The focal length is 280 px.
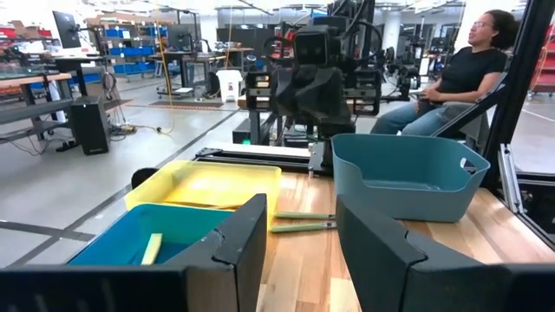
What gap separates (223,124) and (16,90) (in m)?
2.552

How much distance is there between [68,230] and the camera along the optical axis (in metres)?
1.891

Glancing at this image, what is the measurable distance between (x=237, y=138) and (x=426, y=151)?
1.772 metres

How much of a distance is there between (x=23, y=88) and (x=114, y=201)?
2298 millimetres

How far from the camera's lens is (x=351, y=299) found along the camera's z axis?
1.224ft

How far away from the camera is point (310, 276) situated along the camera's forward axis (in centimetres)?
41.0

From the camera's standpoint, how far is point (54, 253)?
1685 mm

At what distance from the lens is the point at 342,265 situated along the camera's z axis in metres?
0.431

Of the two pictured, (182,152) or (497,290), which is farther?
(182,152)

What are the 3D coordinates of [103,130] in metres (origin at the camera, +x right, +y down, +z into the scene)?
(-1.990, -0.316, 3.158)

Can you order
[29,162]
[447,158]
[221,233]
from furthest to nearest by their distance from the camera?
[29,162] > [447,158] > [221,233]

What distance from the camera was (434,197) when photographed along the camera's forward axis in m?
0.500

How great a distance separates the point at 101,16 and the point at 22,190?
3.661 m

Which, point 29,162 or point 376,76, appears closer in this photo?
point 376,76

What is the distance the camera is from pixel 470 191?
490 millimetres

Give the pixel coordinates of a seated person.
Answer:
(468, 73)

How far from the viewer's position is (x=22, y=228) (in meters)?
1.911

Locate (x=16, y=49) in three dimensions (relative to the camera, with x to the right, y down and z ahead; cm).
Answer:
(-306.4, -126.3, 324.2)
